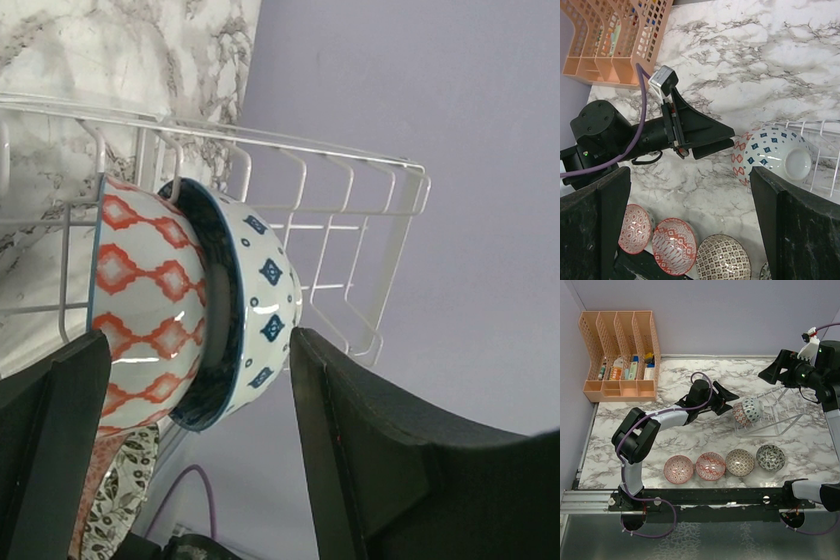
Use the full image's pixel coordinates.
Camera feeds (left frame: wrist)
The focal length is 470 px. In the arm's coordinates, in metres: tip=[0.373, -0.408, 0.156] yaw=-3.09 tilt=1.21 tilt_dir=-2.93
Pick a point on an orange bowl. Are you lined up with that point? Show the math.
Orange bowl: pixel (147, 309)
Going straight down, the gripper lands at: (131, 318)
Error right in the image ≈ 0.006 m
Error up in the image ≈ 0.000 m
Image right, in the arm's axes = (cos(yaw), sin(yaw)) = (cos(-3.09), sin(-3.09)) = (-0.999, -0.052)
Image up, in the arm's axes = (-sin(yaw), cos(yaw)) = (0.052, -0.999)
Move = error right · image right + error up · image up = 0.006 · (-0.999, -0.052) + 0.000 · (0.052, -0.999) = (-0.006, 0.000) m
Target = tip + move = (0.373, -0.408) + (-0.006, 0.000) = (0.367, -0.408) m
Distance to move = √((-0.006)² + 0.000²) = 0.006 m
Lined up (within 0.02 m)? 0.006 < 0.02, so yes
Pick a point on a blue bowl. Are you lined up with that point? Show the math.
Blue bowl: pixel (259, 299)
Going straight down, the gripper lands at: (131, 318)
Error right in the image ≈ 0.037 m
Error up in the image ≈ -0.013 m, ignoring height (the point only appears above the landing spot because of the viewpoint)
Image right, in the arm's axes = (cos(yaw), sin(yaw)) = (cos(-3.09), sin(-3.09)) = (-0.999, -0.052)
Image up, in the arm's axes = (-sin(yaw), cos(yaw)) = (0.052, -0.999)
Move = error right · image right + error up · image up = 0.037 · (-0.999, -0.052) + (-0.013) · (0.052, -0.999) = (-0.038, 0.011) m
Target = tip + move = (0.373, -0.408) + (-0.038, 0.011) = (0.335, -0.397) m
Distance to move = √((-0.038)² + 0.011²) = 0.040 m
Lined up (within 0.02 m)? 0.040 ≥ 0.02, so no
